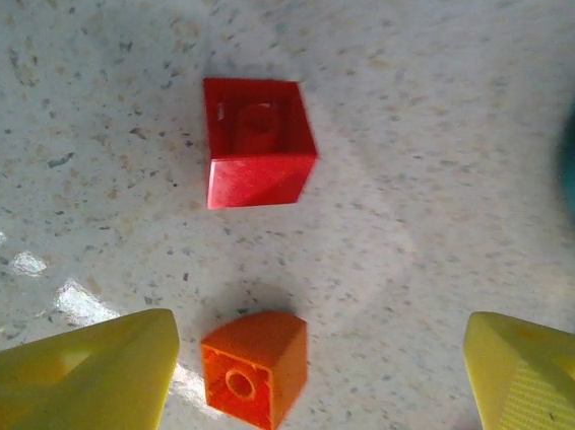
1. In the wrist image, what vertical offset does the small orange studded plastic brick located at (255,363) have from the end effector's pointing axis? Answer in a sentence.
The TCP, moving up or down in the tool frame to center on the small orange studded plastic brick located at (255,363), needs to go 4.4 centimeters down.
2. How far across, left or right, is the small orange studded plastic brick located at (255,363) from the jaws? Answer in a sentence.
The lateral move that lines the hand up with the small orange studded plastic brick located at (255,363) is 2.2 centimeters left.
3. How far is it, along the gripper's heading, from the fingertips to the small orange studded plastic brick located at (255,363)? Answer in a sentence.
Moving straight along its axis, the tool tip reaches the level of the small orange studded plastic brick located at (255,363) after 2.6 centimeters.
